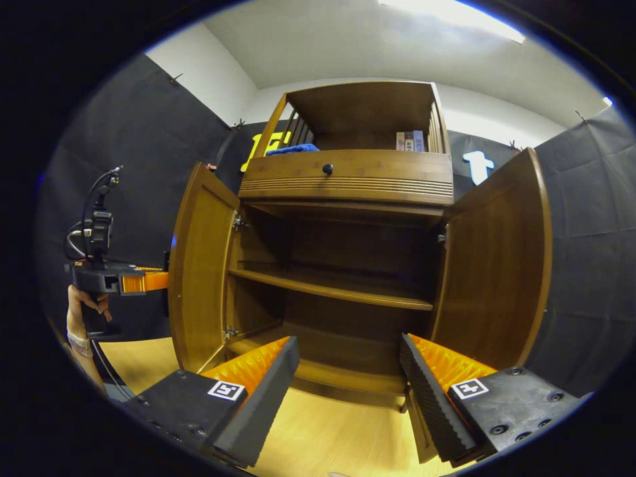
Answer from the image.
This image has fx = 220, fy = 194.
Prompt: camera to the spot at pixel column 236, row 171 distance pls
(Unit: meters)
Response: roughly 1.171 meters

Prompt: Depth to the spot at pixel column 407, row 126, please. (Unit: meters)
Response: roughly 0.790 meters

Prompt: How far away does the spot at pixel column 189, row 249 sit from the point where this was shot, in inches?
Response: roughly 16.3 inches

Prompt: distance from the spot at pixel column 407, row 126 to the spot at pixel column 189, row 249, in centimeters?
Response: roughly 99.2 centimeters

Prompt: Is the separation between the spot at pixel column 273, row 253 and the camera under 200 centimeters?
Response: yes

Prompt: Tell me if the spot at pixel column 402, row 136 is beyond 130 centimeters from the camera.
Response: no

